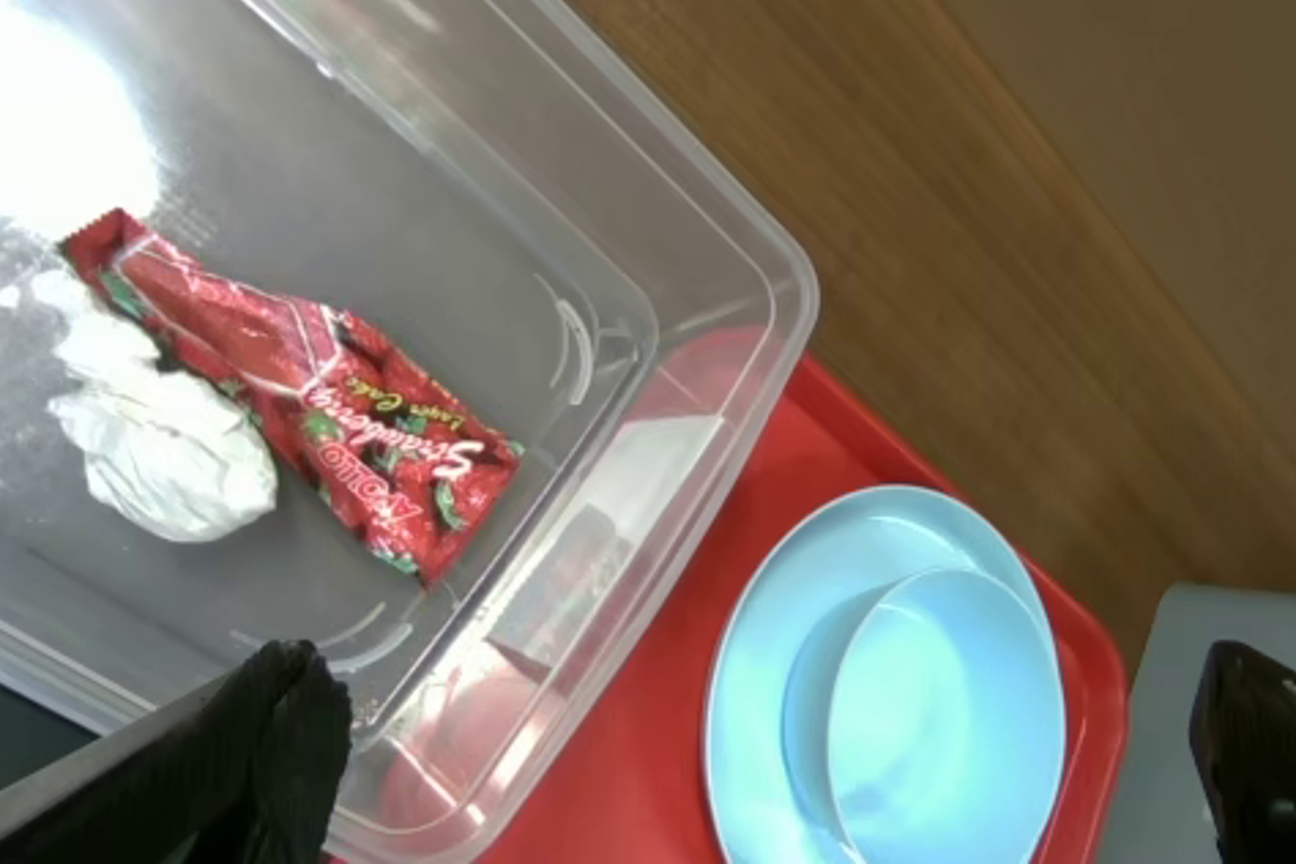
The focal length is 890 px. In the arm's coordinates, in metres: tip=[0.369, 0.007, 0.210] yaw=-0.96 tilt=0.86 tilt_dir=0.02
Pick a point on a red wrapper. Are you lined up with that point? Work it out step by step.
Red wrapper: at (389, 444)
Going straight down, the gripper lands at: (382, 616)
Gap right in the image ≈ -0.005 m
Gap up in the image ≈ 0.051 m
Image right, in the arm's axes = (cos(yaw), sin(yaw)) = (cos(-0.96), sin(-0.96)) = (0.574, -0.819)
Image up, in the arm's axes = (-sin(yaw), cos(yaw)) = (0.819, 0.574)
Move = gap right × image right + gap up × image up = -0.005 × (0.574, -0.819) + 0.051 × (0.819, 0.574) = (0.039, 0.033) m
Goal = tip + move = (0.369, 0.007) + (0.039, 0.033) = (0.408, 0.040) m
Length of the move = √(0.039² + 0.033²) = 0.051 m
Lined up (within 0.02 m)? 0.051 ≥ 0.02, so no
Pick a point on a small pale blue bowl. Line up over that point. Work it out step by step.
Small pale blue bowl: at (922, 717)
Going straight down, the gripper lands at: (382, 616)
Gap right in the image ≈ 0.223 m
Gap up in the image ≈ -0.045 m
Image right, in the arm's axes = (cos(yaw), sin(yaw)) = (cos(-0.96), sin(-0.96)) = (0.574, -0.819)
Image up, in the arm's axes = (-sin(yaw), cos(yaw)) = (0.819, 0.574)
Move = gap right × image right + gap up × image up = 0.223 × (0.574, -0.819) + (-0.045) × (0.819, 0.574) = (0.091, -0.208) m
Goal = tip + move = (0.369, 0.007) + (0.091, -0.208) = (0.460, -0.201) m
Length of the move = √(0.091² + (-0.208)²) = 0.227 m
Lined up before the move (within 0.02 m)? 0.227 ≥ 0.02, so no
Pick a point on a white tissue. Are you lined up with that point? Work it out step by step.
White tissue: at (181, 468)
Going straight down, the gripper lands at: (382, 616)
Gap right in the image ≈ -0.058 m
Gap up in the image ≈ 0.039 m
Image right, in the arm's axes = (cos(yaw), sin(yaw)) = (cos(-0.96), sin(-0.96)) = (0.574, -0.819)
Image up, in the arm's axes = (-sin(yaw), cos(yaw)) = (0.819, 0.574)
Move = gap right × image right + gap up × image up = -0.058 × (0.574, -0.819) + 0.039 × (0.819, 0.574) = (-0.001, 0.070) m
Goal = tip + move = (0.369, 0.007) + (-0.001, 0.070) = (0.368, 0.077) m
Length of the move = √((-0.001)² + 0.070²) = 0.070 m
Lined up (within 0.02 m)? 0.070 ≥ 0.02, so no
